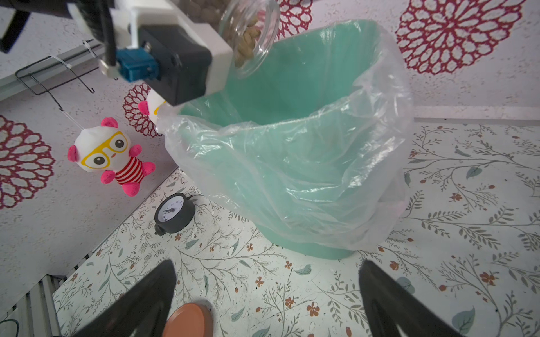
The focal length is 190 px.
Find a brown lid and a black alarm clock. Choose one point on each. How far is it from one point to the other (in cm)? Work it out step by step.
Brown lid: pixel (190, 322), depth: about 29.6 cm
Black alarm clock: pixel (175, 212), depth: about 46.0 cm
Gap across the image: about 16.1 cm
Depth gap = 46.0 - 29.6 = 16.4 cm
Distance = sqrt(gap across the image^2 + depth gap^2) = sqrt(16.1^2 + 16.4^2) = 23.0 cm
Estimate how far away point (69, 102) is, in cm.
49.9
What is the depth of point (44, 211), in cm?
49.5
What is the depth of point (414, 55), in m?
0.408
